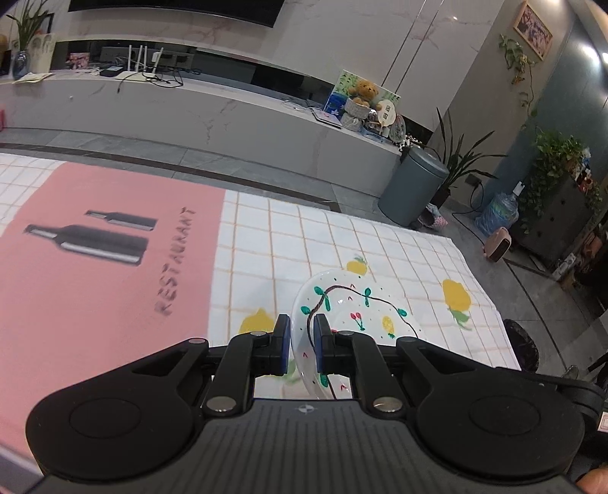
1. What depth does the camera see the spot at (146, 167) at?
The distance from the camera to the spot at (146, 167) comes out to 40.6 in.
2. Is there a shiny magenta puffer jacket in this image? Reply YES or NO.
NO.
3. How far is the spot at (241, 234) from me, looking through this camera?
From the viewpoint of this photo, the spot at (241, 234) is 14.0 in away.
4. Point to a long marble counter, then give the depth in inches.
(189, 111), 44.3 in
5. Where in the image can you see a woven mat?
There isn't a woven mat in this view.
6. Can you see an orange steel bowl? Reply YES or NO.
NO.
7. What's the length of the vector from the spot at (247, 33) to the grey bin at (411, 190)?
In the real scene, the spot at (247, 33) and the grey bin at (411, 190) are separated by 46.6 in, point to point.
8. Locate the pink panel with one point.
(95, 265)
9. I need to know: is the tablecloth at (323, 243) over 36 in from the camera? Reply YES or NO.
NO.
